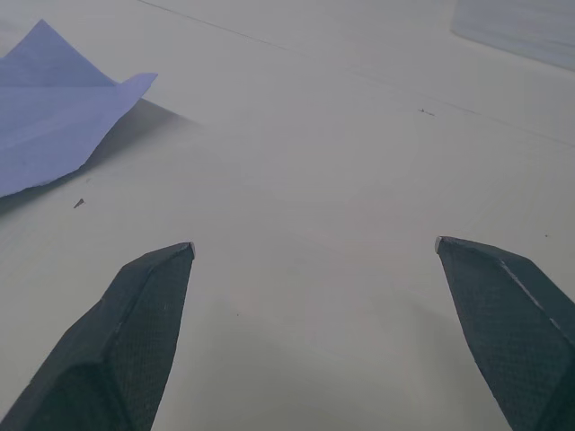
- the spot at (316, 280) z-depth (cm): 13.2
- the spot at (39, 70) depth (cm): 21.4
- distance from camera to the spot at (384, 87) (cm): 24.1
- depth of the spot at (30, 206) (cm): 15.9
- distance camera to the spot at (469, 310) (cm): 8.5
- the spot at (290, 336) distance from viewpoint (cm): 11.4
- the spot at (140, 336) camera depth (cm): 6.6
